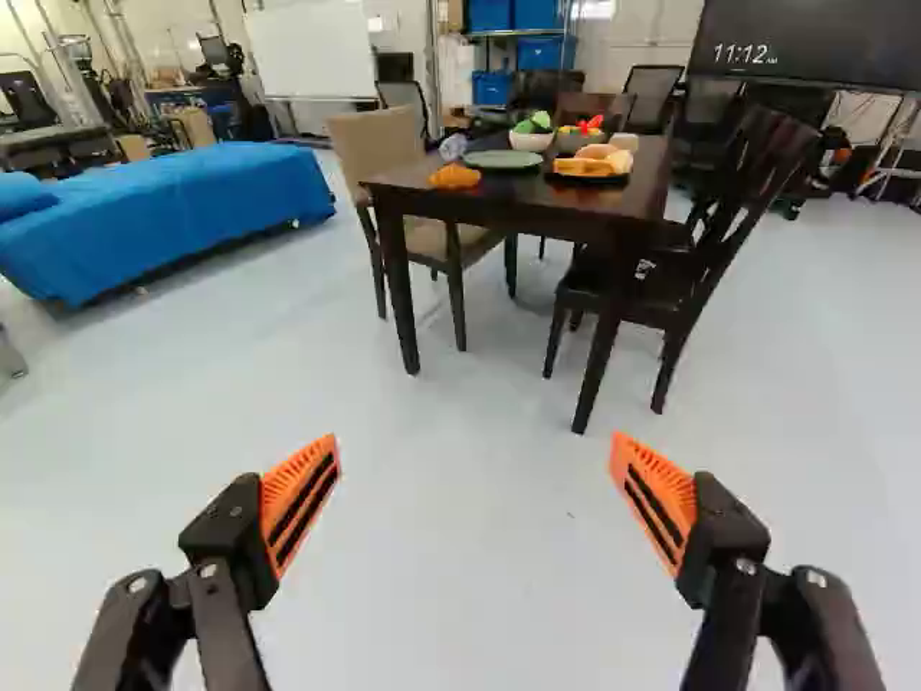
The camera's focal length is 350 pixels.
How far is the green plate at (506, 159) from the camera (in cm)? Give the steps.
Physical size ≈ 24.4 cm
Opposite edges: (464, 159), (543, 159)
Size in pixels = 543 - 464 = 79 px
Depth = focal length * physical size / size in pixels = 350 * 24.4 / 79 = 108.1 cm
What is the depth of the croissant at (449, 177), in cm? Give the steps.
Physical size ≈ 12.7 cm
Opposite edges: (430, 177), (481, 177)
Size in pixels = 481 - 430 = 51 px
Depth = focal length * physical size / size in pixels = 350 * 12.7 / 51 = 87.2 cm
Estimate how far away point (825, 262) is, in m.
2.08
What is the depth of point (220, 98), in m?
5.09
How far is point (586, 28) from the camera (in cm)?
356.8
